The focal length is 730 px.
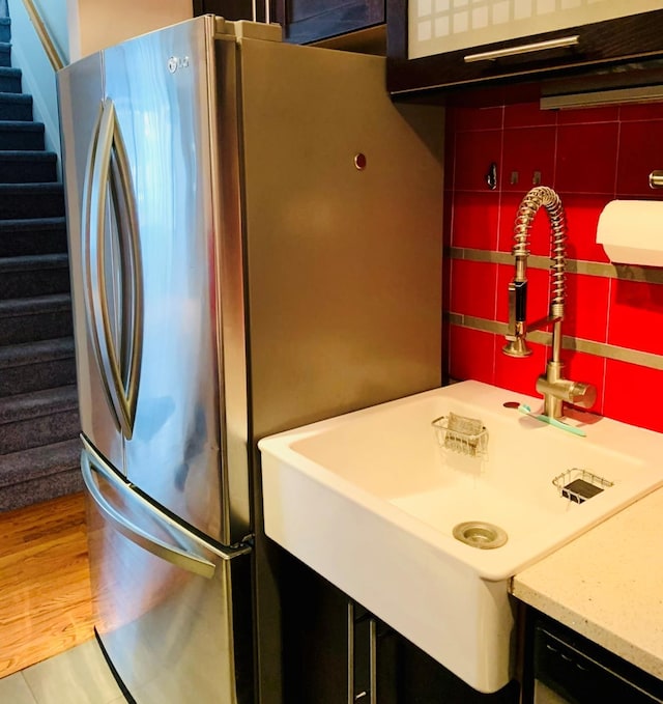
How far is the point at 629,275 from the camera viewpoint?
140 cm

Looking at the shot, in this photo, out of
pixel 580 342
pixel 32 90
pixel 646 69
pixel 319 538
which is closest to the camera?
pixel 646 69

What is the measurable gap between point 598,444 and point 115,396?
1036 mm

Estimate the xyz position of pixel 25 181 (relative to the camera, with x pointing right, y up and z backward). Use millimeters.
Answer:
(-1655, 919, -3971)

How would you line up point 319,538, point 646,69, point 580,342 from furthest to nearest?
point 580,342
point 319,538
point 646,69

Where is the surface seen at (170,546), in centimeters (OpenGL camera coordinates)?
(-35, -42, -158)

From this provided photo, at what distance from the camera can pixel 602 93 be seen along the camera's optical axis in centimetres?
127

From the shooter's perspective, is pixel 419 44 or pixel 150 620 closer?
pixel 419 44

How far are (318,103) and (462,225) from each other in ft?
1.65

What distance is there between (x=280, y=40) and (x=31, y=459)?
2.31 meters

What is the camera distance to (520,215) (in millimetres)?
1312

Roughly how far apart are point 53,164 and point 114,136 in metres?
2.79

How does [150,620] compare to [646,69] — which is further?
[150,620]

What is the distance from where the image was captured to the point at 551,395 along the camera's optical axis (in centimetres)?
146

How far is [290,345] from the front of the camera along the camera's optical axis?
143 centimetres

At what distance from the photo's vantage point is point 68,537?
108 inches

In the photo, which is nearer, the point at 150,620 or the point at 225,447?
the point at 225,447

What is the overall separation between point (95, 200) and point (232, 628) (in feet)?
3.15

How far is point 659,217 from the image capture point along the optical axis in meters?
1.23

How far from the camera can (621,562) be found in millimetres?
996

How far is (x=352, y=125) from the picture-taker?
1.44m

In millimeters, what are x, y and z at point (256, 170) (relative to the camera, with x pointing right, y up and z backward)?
(-133, 322, -1303)

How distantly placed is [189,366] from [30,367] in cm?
213
